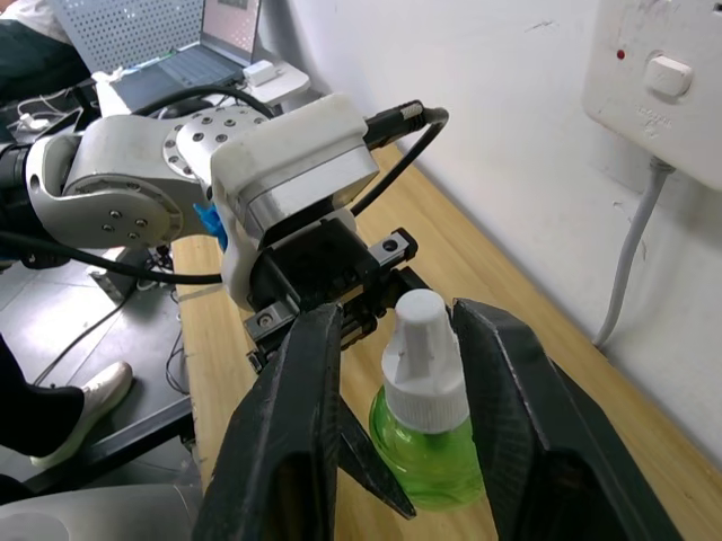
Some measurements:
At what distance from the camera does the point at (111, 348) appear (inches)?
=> 48.0
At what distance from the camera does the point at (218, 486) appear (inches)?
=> 2.3
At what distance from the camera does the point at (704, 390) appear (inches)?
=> 10.5
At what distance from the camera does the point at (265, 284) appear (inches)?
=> 7.2
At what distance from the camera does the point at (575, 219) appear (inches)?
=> 12.3
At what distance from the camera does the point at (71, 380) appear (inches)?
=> 45.9
